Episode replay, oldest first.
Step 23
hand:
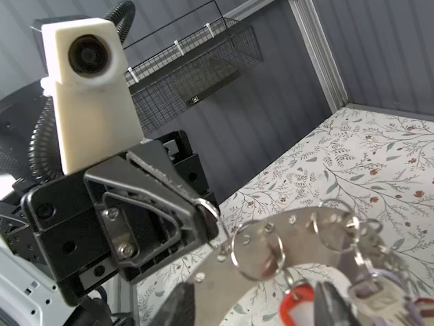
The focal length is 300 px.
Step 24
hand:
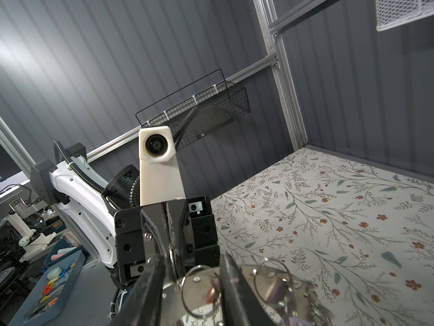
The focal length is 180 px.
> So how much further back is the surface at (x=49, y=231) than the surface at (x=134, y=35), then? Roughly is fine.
43 cm.
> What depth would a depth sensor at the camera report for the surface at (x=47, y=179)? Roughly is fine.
30 cm.
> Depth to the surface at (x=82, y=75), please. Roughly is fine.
57 cm.
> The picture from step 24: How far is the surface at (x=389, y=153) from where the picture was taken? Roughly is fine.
60 cm.
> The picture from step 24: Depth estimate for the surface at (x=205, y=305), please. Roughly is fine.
9 cm.
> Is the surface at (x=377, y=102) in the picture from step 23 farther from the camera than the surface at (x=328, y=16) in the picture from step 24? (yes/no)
Yes.
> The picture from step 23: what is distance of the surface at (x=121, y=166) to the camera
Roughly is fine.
17 cm.
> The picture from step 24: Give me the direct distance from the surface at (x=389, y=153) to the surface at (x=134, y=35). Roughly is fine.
87 cm.
